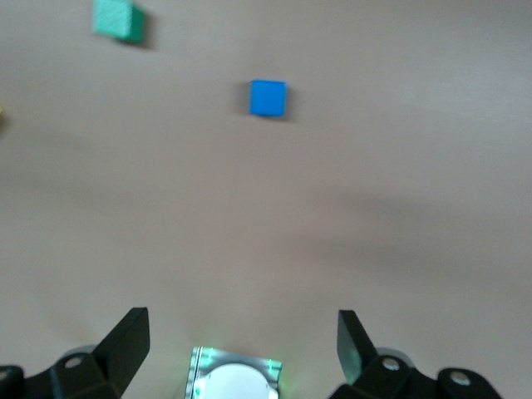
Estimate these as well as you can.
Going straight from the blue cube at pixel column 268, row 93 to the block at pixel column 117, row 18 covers 0.233 m.
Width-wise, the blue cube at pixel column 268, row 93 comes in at 0.051 m.
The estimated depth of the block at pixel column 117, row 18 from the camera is 0.444 m.
